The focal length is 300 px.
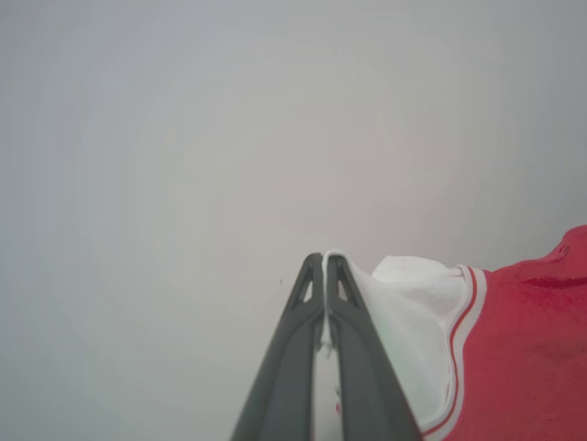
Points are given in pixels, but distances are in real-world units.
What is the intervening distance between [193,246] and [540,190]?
1.942ft

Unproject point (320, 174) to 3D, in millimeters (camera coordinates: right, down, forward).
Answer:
(43, -72, 463)

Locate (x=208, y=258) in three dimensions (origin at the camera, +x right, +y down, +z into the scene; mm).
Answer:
(-131, 59, 490)

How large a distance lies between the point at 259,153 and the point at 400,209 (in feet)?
0.79

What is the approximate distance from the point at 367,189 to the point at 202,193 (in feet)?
0.83

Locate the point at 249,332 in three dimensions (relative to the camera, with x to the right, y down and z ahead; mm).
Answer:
(-71, 185, 511)

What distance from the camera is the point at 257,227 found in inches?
18.89

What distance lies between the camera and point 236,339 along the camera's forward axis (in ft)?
1.68

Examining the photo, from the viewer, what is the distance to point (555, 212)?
18.77 inches

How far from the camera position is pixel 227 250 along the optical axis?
487 mm

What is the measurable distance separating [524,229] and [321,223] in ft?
1.19

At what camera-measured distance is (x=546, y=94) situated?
1.429 feet

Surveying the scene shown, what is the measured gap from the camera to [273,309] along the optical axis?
50.3 cm

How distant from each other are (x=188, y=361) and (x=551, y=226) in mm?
673

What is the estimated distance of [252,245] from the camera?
485 millimetres

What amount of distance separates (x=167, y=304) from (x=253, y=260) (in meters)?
0.15

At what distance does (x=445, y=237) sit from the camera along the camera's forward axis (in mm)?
479

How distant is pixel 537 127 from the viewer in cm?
44.6
